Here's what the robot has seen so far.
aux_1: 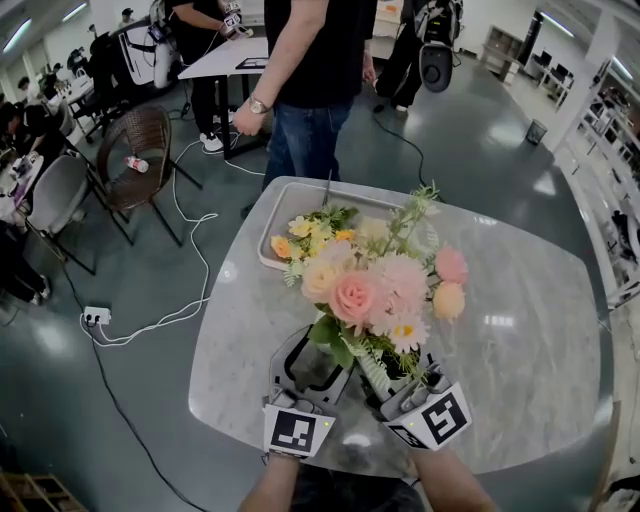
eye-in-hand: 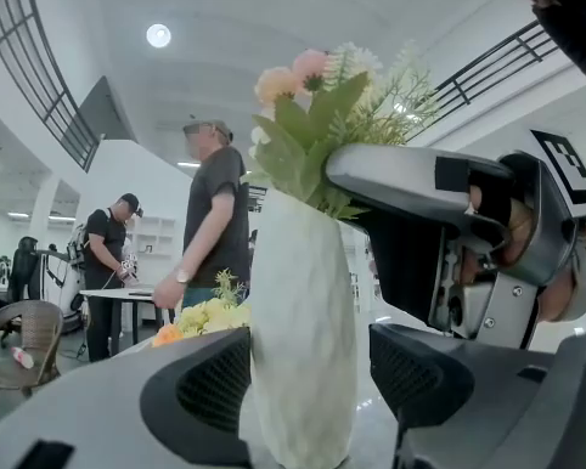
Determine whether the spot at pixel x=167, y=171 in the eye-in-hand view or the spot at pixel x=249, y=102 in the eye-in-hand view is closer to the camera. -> The spot at pixel x=167, y=171 in the eye-in-hand view
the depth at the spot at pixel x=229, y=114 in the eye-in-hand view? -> Roughly 5.13 metres
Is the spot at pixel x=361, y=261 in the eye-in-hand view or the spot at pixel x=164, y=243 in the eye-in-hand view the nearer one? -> The spot at pixel x=164, y=243 in the eye-in-hand view
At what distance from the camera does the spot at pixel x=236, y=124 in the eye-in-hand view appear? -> Roughly 5.52 metres
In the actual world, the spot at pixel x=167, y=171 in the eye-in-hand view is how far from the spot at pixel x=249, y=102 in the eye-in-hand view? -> Roughly 3.31 metres
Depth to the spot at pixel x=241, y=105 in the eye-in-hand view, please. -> Roughly 4.84 metres
